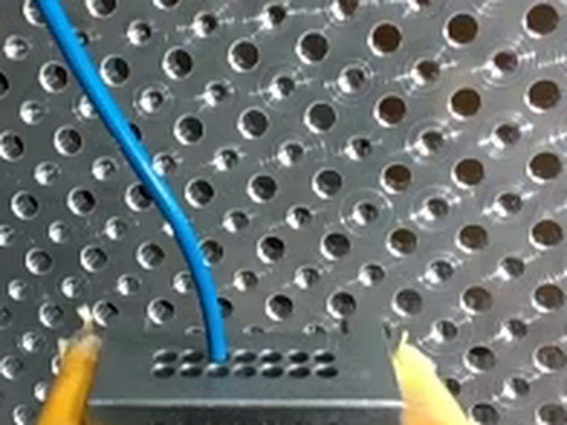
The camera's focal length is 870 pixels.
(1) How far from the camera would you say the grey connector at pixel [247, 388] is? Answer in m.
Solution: Estimated at 0.113 metres.
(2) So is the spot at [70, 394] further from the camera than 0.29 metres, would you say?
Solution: No.
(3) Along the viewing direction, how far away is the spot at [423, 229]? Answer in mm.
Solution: Maybe 260 millimetres.
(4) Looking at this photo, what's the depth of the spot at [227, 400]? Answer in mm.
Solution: Looks like 111 millimetres.
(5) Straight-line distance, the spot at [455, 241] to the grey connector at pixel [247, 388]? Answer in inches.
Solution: Approximately 6.2 inches.
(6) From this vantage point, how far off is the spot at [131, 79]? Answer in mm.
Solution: Its depth is about 260 millimetres.
